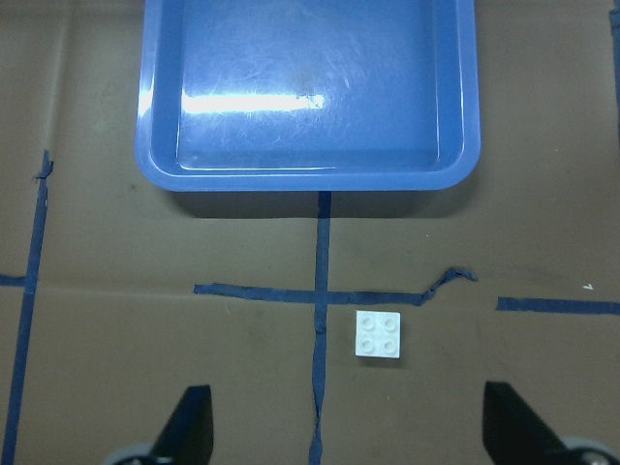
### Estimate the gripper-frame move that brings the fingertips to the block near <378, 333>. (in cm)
3.5 centimetres right, 3.0 centimetres down, 16.3 centimetres forward

